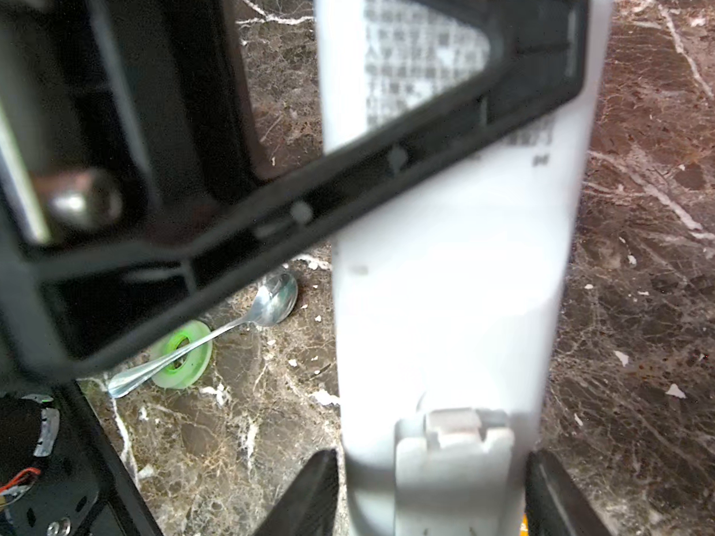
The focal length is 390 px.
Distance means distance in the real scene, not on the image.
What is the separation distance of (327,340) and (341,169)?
0.800ft

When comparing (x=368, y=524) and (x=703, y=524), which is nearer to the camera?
(x=368, y=524)

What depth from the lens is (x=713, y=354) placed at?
173 mm

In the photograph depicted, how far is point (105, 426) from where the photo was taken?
1.203 ft

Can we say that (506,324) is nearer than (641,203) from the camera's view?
Yes

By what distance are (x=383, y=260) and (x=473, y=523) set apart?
0.215ft

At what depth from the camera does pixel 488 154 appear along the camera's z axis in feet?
0.205

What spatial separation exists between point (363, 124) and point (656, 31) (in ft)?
1.017

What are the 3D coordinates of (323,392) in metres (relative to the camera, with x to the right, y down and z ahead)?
(-0.020, 0.079, 0.278)

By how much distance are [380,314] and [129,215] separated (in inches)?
1.67

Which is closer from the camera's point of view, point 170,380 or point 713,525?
point 713,525

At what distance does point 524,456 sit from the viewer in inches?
3.41

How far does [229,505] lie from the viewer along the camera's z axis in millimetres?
286

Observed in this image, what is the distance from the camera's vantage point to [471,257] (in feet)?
0.229

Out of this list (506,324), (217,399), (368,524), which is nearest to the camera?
(506,324)

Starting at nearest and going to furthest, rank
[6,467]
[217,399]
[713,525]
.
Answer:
[713,525] < [217,399] < [6,467]

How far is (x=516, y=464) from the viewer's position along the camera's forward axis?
8.7 centimetres

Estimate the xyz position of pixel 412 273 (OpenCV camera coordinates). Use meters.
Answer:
(0.011, 0.001, 0.072)

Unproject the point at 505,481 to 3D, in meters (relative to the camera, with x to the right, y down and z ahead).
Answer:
(0.035, 0.046, 0.087)

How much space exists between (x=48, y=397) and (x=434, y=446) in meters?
0.420

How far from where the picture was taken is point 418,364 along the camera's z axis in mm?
79

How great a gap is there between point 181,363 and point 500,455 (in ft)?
0.999

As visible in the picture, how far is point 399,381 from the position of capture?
0.266ft
